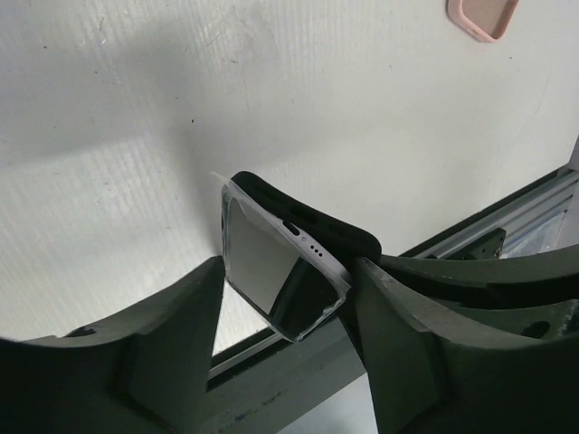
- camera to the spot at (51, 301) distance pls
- 21.3 cm
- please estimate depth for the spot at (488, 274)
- 13.4 cm
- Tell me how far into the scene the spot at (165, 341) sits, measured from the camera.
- 8.0 cm
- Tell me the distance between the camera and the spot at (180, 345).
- 9.1 cm
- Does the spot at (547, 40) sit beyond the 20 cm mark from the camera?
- yes
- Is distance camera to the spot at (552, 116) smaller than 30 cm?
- no
